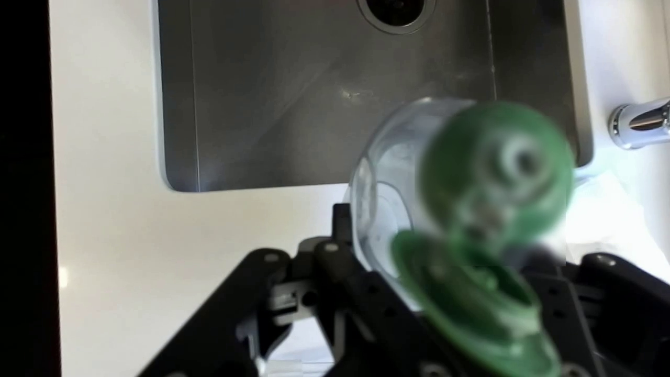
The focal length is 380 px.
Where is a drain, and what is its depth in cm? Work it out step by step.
Pixel: (396, 16)
Opposite edges: (364, 17), (429, 17)
Apparent size = 429 - 364 = 65 px
Real size ≈ 9.7 cm
Distance from the camera = focal length * real size / apparent size = 380 * 9.7 / 65 = 56.7 cm
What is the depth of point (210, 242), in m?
0.329
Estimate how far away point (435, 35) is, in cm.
56.1
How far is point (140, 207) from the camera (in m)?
0.323
